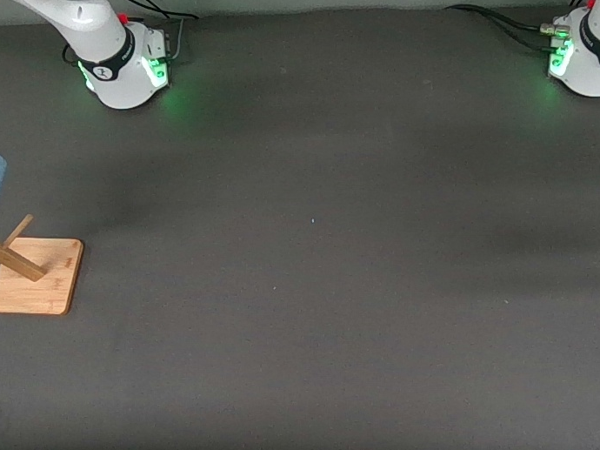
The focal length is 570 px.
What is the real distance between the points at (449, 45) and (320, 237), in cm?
54.5
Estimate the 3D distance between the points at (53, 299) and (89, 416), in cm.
24.2
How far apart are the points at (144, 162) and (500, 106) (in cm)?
77.7
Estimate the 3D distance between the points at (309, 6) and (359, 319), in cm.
76.5
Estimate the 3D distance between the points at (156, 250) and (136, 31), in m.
0.487
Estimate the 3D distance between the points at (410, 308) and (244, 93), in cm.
61.0
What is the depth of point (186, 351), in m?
1.070
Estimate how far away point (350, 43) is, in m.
1.292
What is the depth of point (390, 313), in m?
1.079
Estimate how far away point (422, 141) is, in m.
1.208
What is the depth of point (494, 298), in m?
1.082
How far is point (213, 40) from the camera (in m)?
1.323
